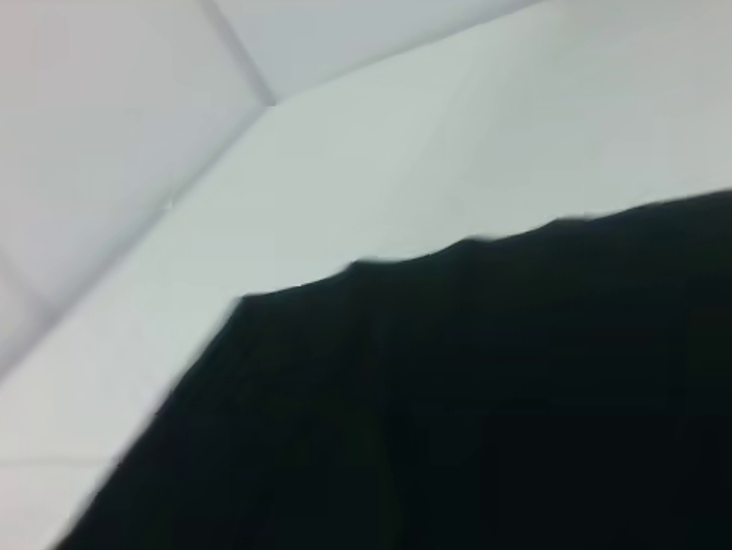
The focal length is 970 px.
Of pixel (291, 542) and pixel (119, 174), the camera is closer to pixel (291, 542).
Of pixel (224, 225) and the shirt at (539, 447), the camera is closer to the shirt at (539, 447).
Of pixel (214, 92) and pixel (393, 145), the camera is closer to pixel (393, 145).
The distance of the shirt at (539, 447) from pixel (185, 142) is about 74.9 cm.
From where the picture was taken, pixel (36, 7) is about 96.8 cm away.
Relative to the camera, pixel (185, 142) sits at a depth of 109.8 cm.
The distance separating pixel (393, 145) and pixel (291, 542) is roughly 46.5 cm.
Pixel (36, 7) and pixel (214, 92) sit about 22.5 cm from each other.
